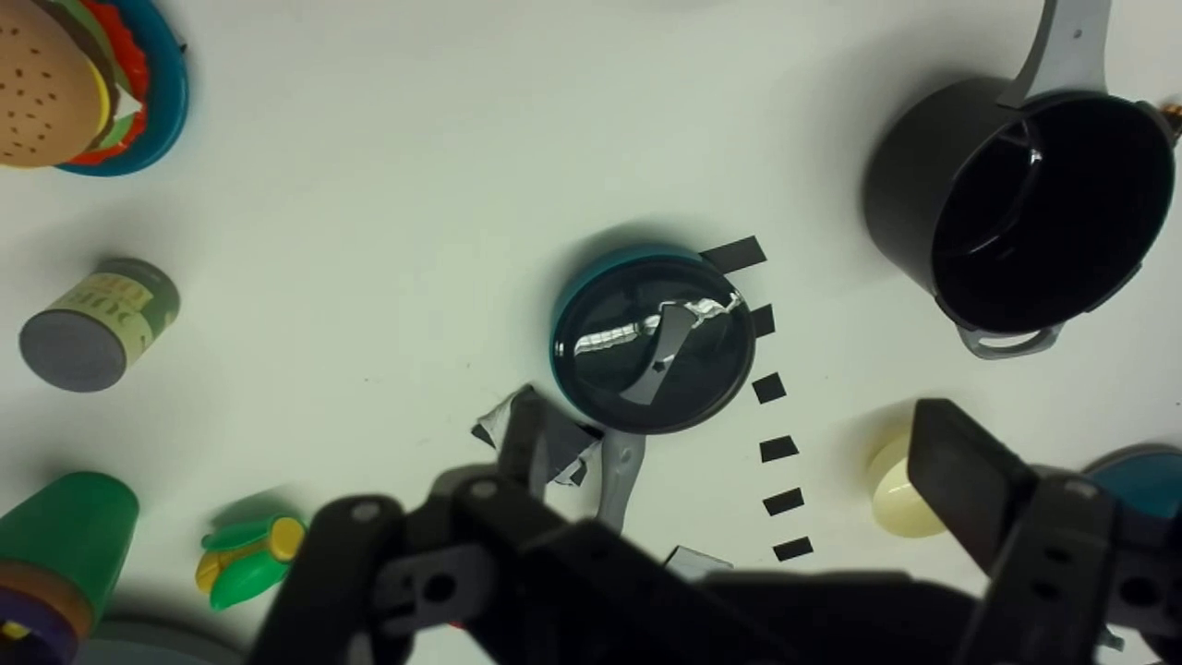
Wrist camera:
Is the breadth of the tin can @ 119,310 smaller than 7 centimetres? Yes
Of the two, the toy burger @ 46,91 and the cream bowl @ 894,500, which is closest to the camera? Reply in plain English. Looking at the toy burger @ 46,91 and the cream bowl @ 894,500, what sits nearer the lens is the toy burger.
